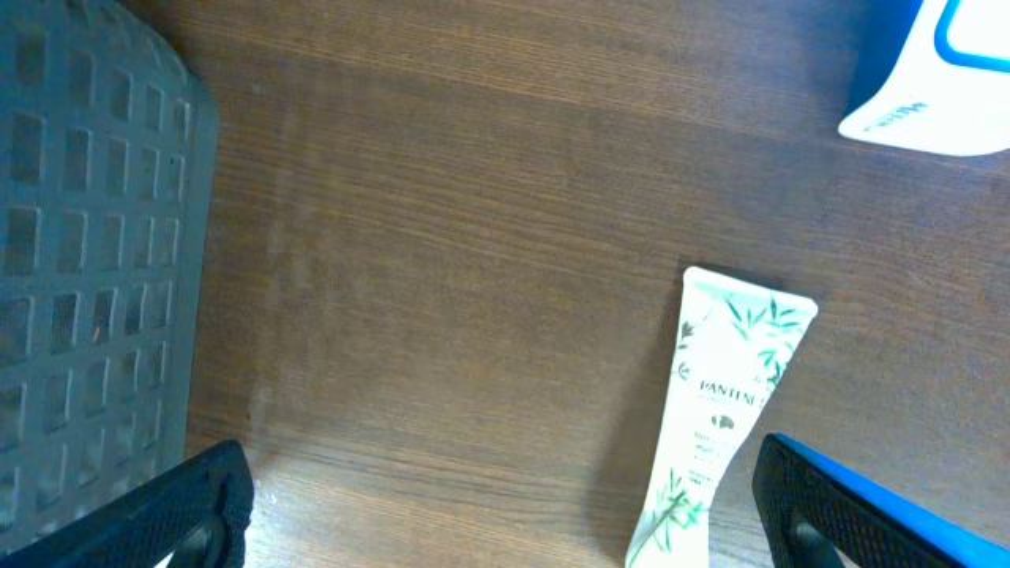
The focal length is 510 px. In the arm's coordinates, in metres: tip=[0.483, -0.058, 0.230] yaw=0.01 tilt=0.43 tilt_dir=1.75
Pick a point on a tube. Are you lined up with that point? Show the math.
Tube: pixel (745, 322)
Where the gripper would land: (534, 327)
Offset right in the picture ≈ 0.123 m
Offset up in the picture ≈ 0.008 m
Picture right, in the arm's axes = (cos(yaw), sin(yaw)) = (cos(0.01), sin(0.01)) = (1.000, 0.010)
Picture up, in the arm's axes = (-sin(yaw), cos(yaw)) = (-0.010, 1.000)
Move = offset right * picture right + offset up * picture up = 0.123 * (1.000, 0.010) + 0.008 * (-0.010, 1.000) = (0.123, 0.009) m
Goal = tip + move = (0.483, -0.058) + (0.123, 0.009) = (0.606, -0.049) m
Distance to move = sqrt(0.123^2 + 0.009^2) = 0.123 m
Lined up (within 0.02 m)? 0.123 >= 0.02, so no
